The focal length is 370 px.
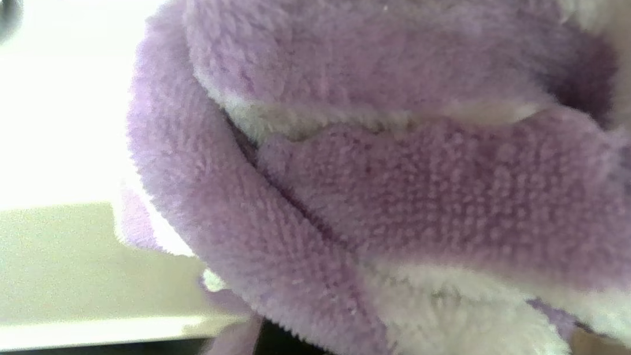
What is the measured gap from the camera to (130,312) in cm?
23.1

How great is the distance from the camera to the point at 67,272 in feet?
0.860

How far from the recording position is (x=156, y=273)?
250 millimetres

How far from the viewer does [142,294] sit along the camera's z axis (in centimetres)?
24.0

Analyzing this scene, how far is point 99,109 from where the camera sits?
292 millimetres

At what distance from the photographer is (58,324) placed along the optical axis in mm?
232

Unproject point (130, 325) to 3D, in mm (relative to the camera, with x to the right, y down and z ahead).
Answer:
(-111, 89, 226)

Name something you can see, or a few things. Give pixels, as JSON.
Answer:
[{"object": "towel", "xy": [422, 176]}]

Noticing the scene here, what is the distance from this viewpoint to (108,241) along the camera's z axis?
28.0 centimetres

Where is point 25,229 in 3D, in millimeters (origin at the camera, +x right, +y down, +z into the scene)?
(-232, 42, 305)

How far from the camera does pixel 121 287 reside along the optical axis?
0.808 ft
